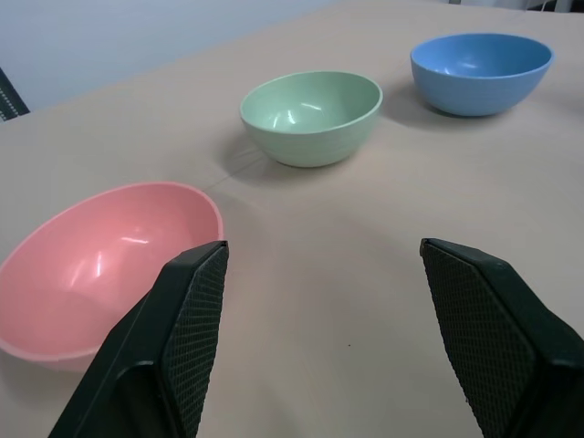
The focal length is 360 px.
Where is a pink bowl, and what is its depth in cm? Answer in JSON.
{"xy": [100, 265], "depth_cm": 25.8}
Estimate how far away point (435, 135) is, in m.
0.35
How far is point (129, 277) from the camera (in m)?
0.25
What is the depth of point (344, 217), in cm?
27.8
